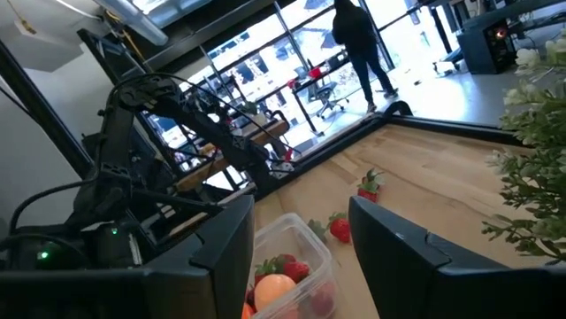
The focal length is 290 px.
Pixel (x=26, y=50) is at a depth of nine feet.
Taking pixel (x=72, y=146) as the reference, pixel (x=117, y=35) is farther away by nine feet.
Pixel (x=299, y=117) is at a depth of thirteen feet.
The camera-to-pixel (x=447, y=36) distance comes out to twelve feet.
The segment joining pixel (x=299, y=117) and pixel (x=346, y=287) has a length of twelve feet.
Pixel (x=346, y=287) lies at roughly one foot from the camera.
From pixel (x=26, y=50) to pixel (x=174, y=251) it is twelve feet.
